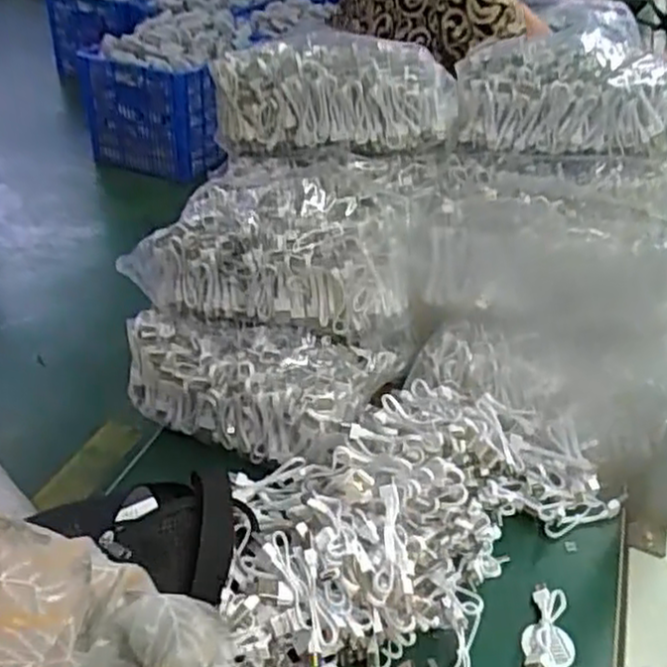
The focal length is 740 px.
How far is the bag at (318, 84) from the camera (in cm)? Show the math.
Opposite edges: (215, 92), (455, 89)
Actual size: about 23.4 cm
Apparent size = sqrt((455 - 215)^2 + (92 - 89)^2) = 240 px
Depth = focal length * actual size / apparent size = 740 * 23.4 / 240 = 72.2 cm
